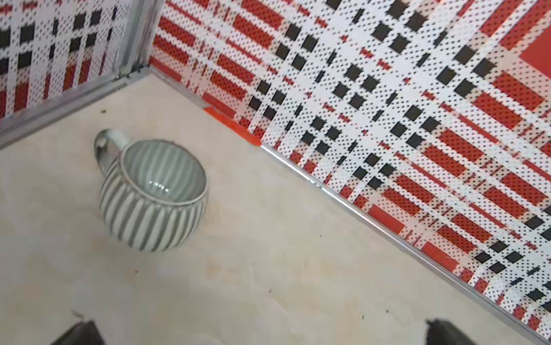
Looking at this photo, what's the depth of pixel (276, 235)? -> 459 millimetres
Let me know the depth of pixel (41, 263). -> 295 millimetres
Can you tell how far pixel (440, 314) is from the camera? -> 523 millimetres
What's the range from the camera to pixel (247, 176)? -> 508 millimetres
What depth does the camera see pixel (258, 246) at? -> 433 millimetres
